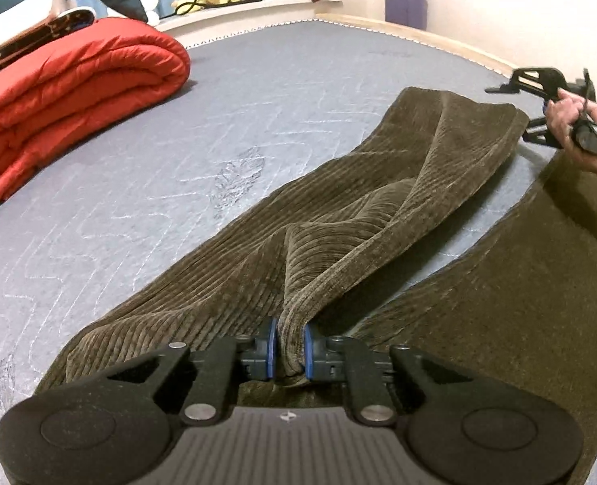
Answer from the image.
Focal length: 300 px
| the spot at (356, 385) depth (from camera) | 7 centimeters |
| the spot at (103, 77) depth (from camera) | 46 centimeters |
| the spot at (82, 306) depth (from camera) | 26 centimeters |
